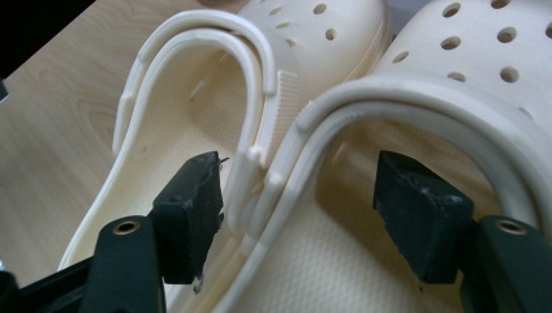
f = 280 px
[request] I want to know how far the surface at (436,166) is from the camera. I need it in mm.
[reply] 140 mm
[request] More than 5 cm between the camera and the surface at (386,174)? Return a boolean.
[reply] true
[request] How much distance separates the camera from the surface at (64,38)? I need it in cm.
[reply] 34.8 cm
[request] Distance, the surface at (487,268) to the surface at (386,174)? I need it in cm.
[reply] 3.9 cm
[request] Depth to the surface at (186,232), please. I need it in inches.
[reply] 2.8 in
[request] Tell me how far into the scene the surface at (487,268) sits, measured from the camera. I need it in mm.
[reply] 56 mm
